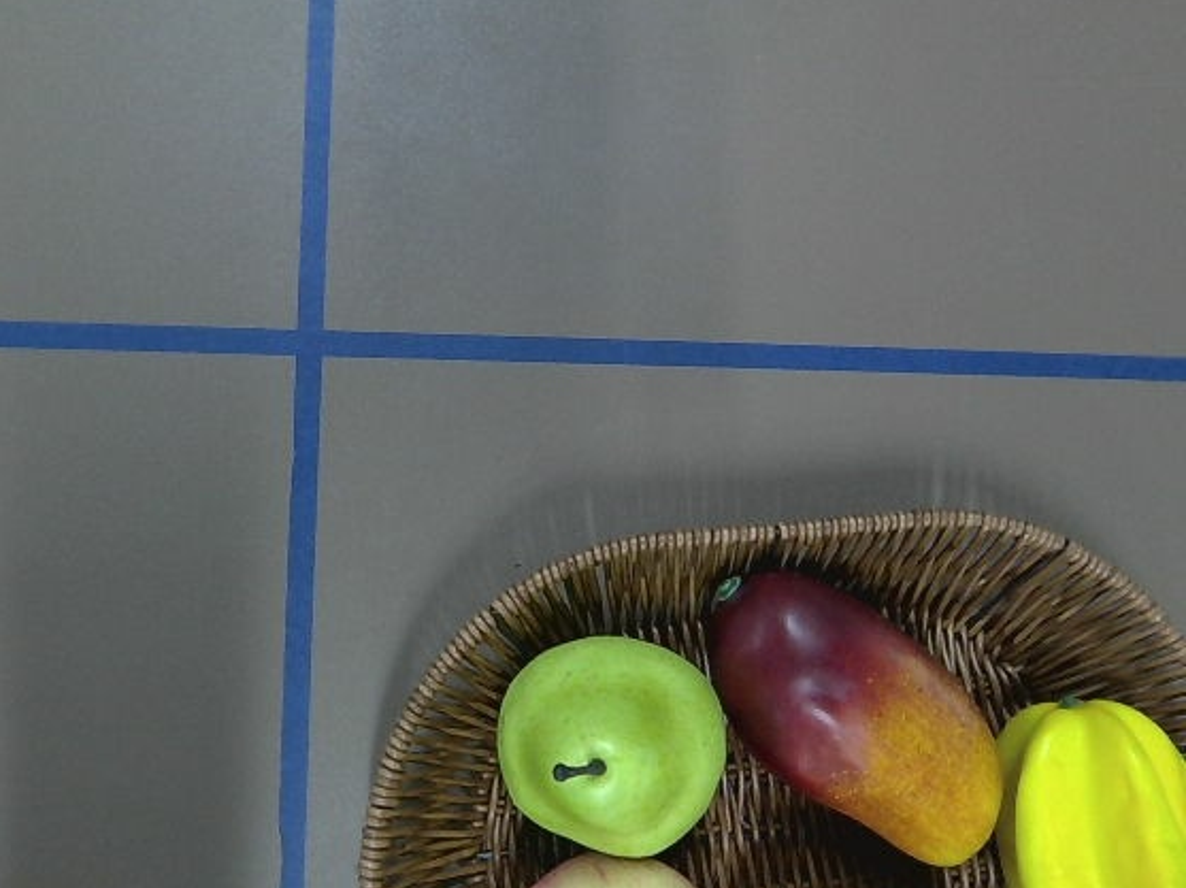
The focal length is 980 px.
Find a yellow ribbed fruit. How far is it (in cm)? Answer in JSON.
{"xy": [1091, 835], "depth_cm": 31.4}
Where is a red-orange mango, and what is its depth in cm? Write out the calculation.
Location: (857, 708)
Endpoints: (718, 607), (993, 822)
Size in pixels = sqrt((993 - 718)^2 + (822 - 607)^2) = 349 px
True size ≈ 11.1 cm
Distance = focal length * true size / size in pixels = 980 * 11.1 / 349 = 31.2 cm
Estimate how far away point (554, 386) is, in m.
0.381
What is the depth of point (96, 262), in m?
0.371
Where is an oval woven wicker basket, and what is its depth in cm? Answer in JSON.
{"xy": [443, 744], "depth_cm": 34.3}
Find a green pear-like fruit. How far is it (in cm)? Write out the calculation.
Location: (612, 748)
Endpoints: (502, 698), (718, 785)
Size in pixels = sqrt((718 - 502)^2 + (785 - 698)^2) = 233 px
True size ≈ 7.4 cm
Distance = focal length * true size / size in pixels = 980 * 7.4 / 233 = 31.1 cm
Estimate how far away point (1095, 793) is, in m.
0.317
